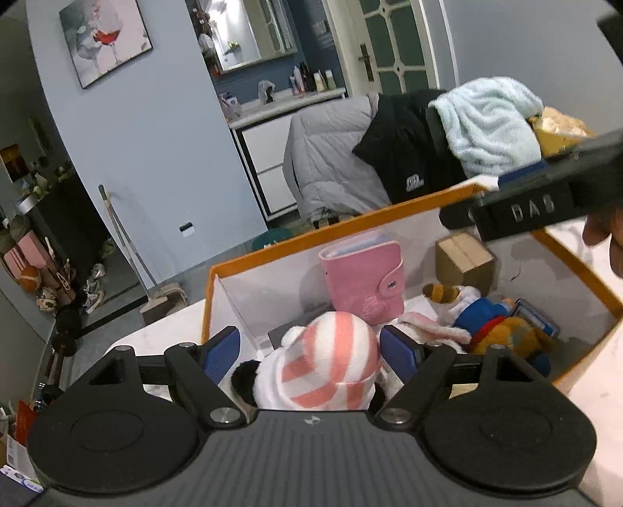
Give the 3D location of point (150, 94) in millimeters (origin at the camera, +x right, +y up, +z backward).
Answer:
(-858, 903, -1172)

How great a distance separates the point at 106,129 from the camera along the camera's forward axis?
1161mm

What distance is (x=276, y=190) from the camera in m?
1.625

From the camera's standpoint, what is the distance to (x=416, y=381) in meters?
0.075

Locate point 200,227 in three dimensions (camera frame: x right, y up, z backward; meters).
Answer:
(-0.664, 0.216, -1.648)

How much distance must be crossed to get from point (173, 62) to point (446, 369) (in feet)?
5.581

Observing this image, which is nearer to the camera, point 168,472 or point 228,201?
point 168,472

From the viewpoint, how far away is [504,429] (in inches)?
1.78

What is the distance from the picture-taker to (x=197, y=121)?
134.0cm

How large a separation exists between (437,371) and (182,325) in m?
0.368

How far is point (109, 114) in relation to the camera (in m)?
1.132

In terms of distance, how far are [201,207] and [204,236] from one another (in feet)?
0.625

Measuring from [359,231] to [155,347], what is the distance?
30.9 cm

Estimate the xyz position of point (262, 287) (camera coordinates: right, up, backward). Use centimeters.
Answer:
(-4.7, -2.2, -27.7)

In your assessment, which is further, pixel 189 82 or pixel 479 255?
pixel 189 82

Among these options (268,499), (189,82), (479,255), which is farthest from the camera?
(189,82)

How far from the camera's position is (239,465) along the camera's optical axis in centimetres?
4.5

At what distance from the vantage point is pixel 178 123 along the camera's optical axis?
4.298ft

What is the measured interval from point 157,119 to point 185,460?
1.667 meters

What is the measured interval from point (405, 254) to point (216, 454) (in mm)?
265

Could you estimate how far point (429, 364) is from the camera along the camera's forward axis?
3.30 inches

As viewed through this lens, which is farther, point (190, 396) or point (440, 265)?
point (440, 265)

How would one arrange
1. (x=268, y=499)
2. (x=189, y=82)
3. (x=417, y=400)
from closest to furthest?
1. (x=268, y=499)
2. (x=417, y=400)
3. (x=189, y=82)
